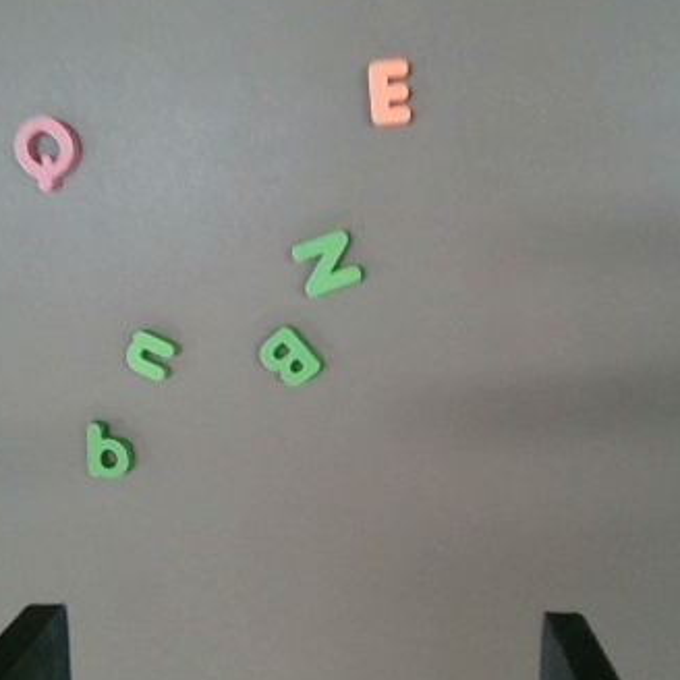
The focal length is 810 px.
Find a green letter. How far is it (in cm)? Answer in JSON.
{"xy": [289, 357], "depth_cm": 45.0}
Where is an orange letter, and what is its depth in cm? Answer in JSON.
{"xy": [388, 94], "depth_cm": 42.2}
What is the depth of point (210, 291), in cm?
45.2
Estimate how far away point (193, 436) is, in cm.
46.8
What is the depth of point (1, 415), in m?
0.47
